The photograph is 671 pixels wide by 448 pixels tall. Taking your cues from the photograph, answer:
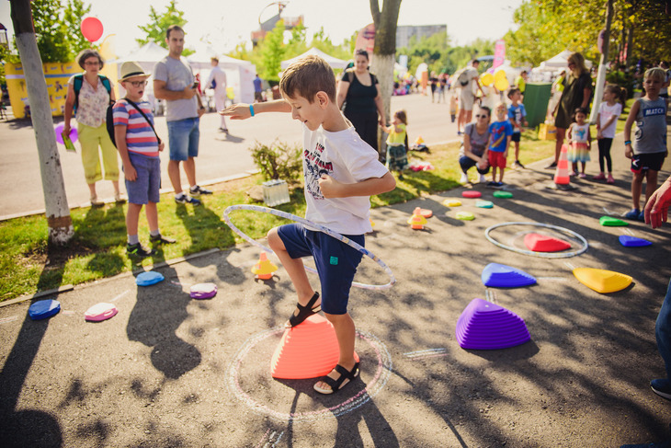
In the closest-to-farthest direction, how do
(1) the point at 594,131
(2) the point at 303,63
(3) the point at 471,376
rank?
(2) the point at 303,63 → (3) the point at 471,376 → (1) the point at 594,131

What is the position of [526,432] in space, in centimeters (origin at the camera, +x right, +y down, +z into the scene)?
(121, 132, 258)

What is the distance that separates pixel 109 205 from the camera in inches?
269

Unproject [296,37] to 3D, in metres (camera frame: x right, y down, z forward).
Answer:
(-5.73, -27.38, 59.94)

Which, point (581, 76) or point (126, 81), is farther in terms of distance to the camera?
point (581, 76)

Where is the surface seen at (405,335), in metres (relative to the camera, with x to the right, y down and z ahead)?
(0.62, 0.98, 3.60)

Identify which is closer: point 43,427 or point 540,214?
point 43,427

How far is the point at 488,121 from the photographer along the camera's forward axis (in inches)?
313

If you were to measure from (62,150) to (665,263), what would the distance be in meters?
14.1

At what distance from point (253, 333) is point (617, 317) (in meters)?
3.38

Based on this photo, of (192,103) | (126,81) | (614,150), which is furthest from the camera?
(614,150)

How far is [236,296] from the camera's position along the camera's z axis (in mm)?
4250

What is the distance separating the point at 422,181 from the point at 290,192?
2826 millimetres

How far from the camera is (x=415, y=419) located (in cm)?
270

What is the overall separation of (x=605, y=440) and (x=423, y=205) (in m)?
4.95

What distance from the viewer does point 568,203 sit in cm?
723

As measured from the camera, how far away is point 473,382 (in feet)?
9.93

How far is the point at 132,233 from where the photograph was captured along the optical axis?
5105 mm

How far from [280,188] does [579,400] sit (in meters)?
5.04

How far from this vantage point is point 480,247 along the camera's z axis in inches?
215

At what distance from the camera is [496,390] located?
2938 mm

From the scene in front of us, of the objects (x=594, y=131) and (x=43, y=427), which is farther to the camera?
(x=594, y=131)

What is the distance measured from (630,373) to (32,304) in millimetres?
5376
